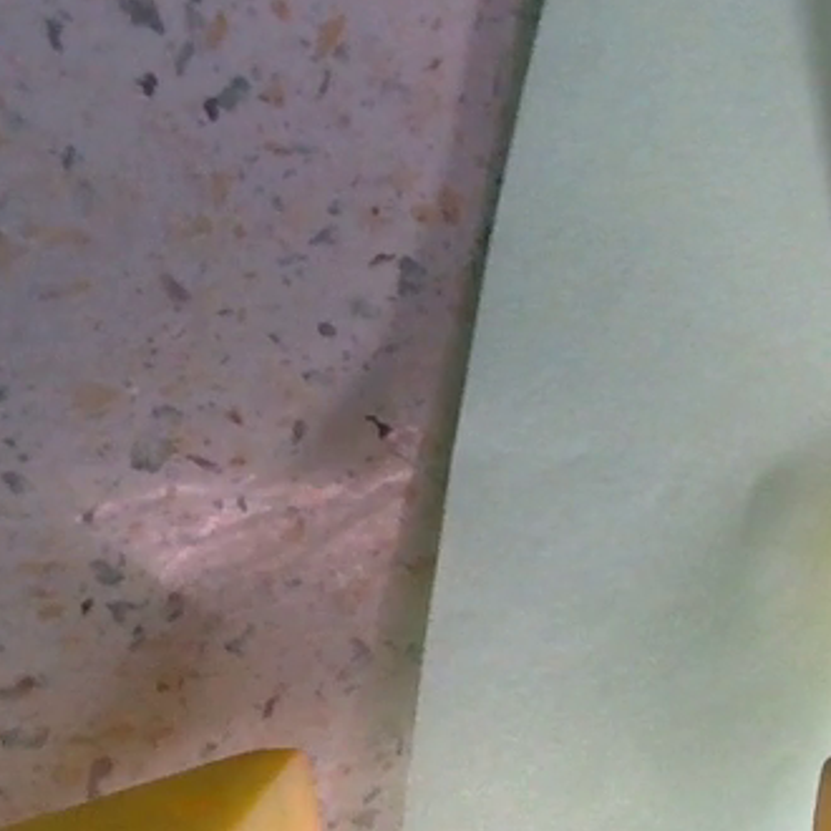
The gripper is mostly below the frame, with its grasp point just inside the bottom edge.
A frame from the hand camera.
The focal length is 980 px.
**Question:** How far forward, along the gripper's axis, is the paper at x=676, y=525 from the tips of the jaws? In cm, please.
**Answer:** Projected onto the approach axis, the distance from the fingertips to the paper at x=676, y=525 comes to 4.4 cm.

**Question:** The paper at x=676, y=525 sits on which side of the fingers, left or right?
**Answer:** Relative to the gripper, the paper at x=676, y=525 is on the right.

